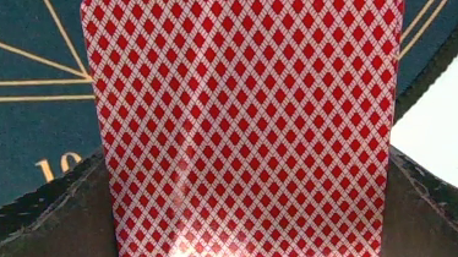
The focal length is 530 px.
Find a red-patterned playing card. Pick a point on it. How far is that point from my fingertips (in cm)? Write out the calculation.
Where the fingertips would meet: at (247, 149), depth ≈ 14.9 cm
Red-patterned playing card: at (244, 70), depth ≈ 10.7 cm
Forward = object depth - fingertip depth = 10.7 - 14.9 = -4.2 cm
Right of the fingertips ≈ -0.1 cm
Down from the fingertips ≈ -2.1 cm
Total distance = √(forward² + right² + down²) = √((-4.2)² + (-0.1)² + (-2.1)²) = 4.7 cm
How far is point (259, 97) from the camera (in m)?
0.109
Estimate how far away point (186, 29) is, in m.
0.105
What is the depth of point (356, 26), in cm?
10.5
